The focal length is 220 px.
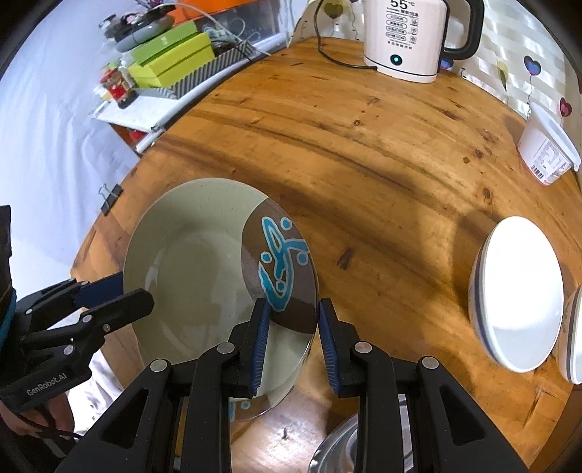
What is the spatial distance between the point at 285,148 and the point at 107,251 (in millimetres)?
268

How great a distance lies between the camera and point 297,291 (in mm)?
121

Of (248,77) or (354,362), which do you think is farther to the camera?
(248,77)

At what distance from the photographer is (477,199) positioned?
0.17 meters

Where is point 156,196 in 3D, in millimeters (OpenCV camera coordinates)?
(-168, -64, 241)

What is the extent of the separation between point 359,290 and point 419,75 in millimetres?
370

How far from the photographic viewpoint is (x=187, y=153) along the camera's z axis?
25.8 cm

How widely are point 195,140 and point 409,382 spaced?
0.33m

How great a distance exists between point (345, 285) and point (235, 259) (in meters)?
0.09

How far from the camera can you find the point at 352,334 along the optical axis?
0.290 feet

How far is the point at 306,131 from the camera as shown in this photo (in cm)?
23.5

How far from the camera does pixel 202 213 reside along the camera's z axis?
140 millimetres

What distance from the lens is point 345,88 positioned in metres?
0.26

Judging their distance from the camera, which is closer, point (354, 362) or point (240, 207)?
point (354, 362)

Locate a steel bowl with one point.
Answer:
(338, 448)

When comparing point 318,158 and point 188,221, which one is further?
point 318,158

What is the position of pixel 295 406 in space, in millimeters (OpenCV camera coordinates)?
(4, 123, 141)

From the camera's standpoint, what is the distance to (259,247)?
0.13 m
